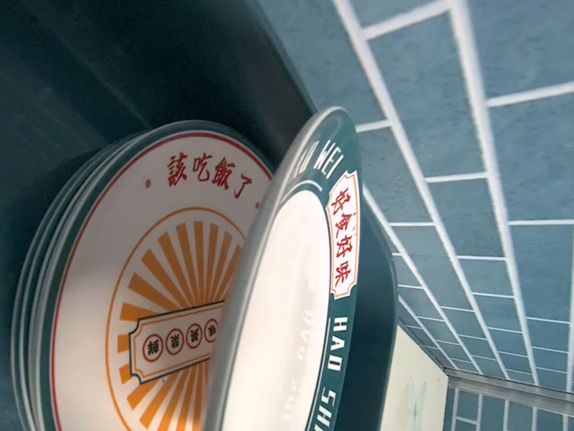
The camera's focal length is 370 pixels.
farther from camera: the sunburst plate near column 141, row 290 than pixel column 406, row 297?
no
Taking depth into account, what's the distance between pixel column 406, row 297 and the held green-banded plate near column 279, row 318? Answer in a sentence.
My estimate is 40.0 cm.
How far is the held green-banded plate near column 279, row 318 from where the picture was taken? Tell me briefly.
Approximately 16.3 cm.
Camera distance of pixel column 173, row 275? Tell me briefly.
Roughly 16.3 cm.
